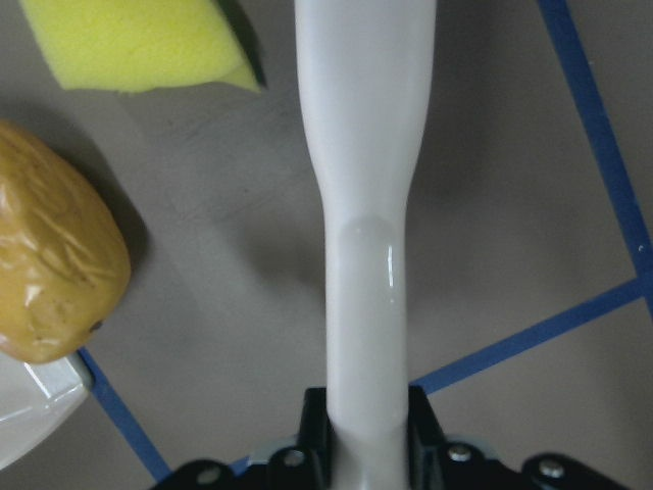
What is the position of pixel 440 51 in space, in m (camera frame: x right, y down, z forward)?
(0.041, -0.073, 0.181)

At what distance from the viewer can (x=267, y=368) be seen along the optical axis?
215 mm

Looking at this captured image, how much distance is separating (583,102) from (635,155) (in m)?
0.031

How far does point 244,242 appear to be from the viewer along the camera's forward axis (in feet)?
0.654

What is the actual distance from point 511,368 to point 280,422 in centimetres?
11.0

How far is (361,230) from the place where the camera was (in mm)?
139

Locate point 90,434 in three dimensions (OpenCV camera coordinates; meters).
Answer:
(-0.115, 0.091, 0.222)

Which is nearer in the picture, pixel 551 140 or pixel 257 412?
pixel 551 140

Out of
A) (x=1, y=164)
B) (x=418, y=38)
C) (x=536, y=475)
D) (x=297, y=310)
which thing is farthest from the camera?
(x=297, y=310)

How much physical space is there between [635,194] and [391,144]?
0.123 metres

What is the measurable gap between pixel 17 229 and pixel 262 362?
4.34 inches

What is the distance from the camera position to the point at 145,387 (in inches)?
8.51

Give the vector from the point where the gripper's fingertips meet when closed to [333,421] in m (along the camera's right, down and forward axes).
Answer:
(-0.011, -0.008, -0.023)

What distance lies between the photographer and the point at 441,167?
192mm

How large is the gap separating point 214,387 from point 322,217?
9.4 centimetres

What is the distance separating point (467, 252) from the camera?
7.91 inches

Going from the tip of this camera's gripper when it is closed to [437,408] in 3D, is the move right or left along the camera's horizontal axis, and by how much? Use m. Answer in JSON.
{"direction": "right", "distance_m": 0.038}

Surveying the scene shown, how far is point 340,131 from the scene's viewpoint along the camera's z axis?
13.9 cm

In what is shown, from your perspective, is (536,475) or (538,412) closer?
(536,475)

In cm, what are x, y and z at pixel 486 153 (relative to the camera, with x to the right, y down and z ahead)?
(6.2, -3.6, 19.1)

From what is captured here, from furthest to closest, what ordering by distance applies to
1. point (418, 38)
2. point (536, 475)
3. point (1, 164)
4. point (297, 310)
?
point (297, 310) → point (1, 164) → point (418, 38) → point (536, 475)

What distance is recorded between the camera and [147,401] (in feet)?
0.716

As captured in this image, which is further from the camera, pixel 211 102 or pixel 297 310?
pixel 297 310

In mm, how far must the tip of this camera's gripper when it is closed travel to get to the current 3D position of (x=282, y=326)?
64

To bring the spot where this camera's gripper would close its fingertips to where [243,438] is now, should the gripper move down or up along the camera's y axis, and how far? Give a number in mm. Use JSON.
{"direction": "down", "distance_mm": 34}

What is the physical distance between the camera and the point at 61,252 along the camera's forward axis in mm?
168

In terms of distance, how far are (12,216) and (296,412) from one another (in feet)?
0.466
